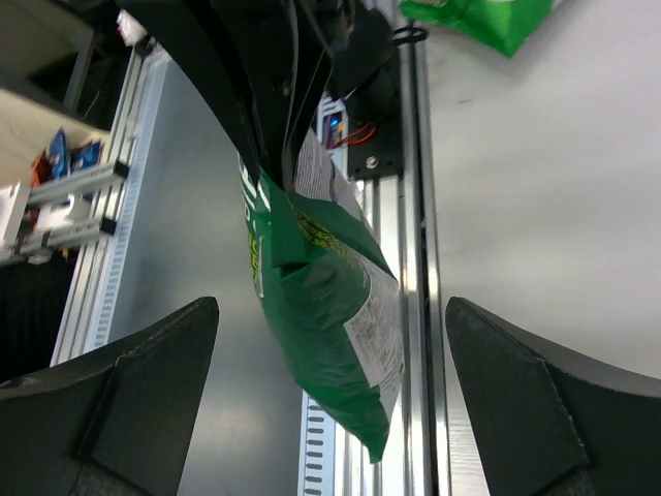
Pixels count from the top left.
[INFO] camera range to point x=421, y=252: 43cm.
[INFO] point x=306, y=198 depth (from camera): 21cm.
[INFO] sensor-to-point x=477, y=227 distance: 41cm.
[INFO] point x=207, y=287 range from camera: 54cm.
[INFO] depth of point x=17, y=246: 76cm.
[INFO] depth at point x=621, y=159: 37cm.
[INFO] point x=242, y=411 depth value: 46cm.
